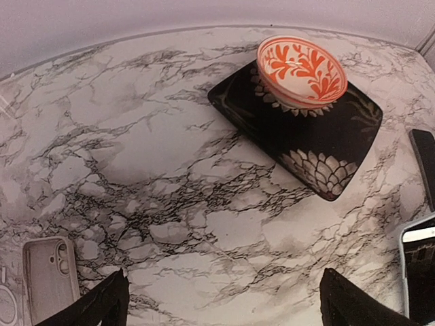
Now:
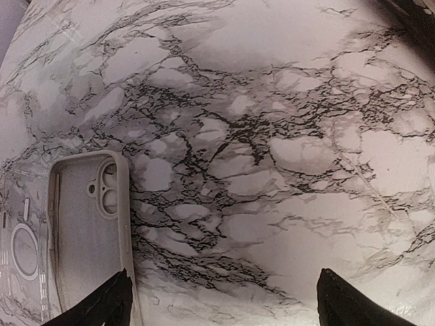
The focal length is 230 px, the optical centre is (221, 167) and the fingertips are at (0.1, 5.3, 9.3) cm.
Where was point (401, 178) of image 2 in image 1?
[238, 238]
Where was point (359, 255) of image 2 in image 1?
[213, 288]
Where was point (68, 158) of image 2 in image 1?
[34, 240]
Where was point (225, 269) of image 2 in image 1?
[133, 302]
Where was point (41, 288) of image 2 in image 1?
out of view
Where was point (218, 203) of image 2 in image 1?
[124, 264]
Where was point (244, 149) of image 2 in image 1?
[135, 233]
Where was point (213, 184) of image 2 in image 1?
[121, 253]
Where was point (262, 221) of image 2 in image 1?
[149, 272]
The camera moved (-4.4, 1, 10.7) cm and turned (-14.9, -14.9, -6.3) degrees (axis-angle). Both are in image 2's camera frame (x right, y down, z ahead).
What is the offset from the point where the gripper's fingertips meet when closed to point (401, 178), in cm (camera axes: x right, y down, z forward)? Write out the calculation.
In image 1: (238, 238)
Lens distortion: too large to triangulate
Estimated depth ~ 11.5 cm
Right of the camera ~ 11.4 cm
Down from the camera ~ 0.7 cm
Offset = (right, down, depth) - fingertips = (11.4, 0.7, 11.5) - (0.1, 5.3, 9.3) = (11.3, -4.6, 2.2) cm
Between the fingers? no
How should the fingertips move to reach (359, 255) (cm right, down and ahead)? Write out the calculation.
In image 1: (213, 288)
Lens distortion: too large to triangulate
Estimated depth ~ 11.3 cm
Right of the camera ~ 8.2 cm
Down from the camera ~ 5.2 cm
Offset = (right, down, depth) - fingertips = (8.2, 5.2, 11.3) - (0.1, 5.3, 9.3) = (8.1, -0.1, 2.0) cm
Between the fingers? no
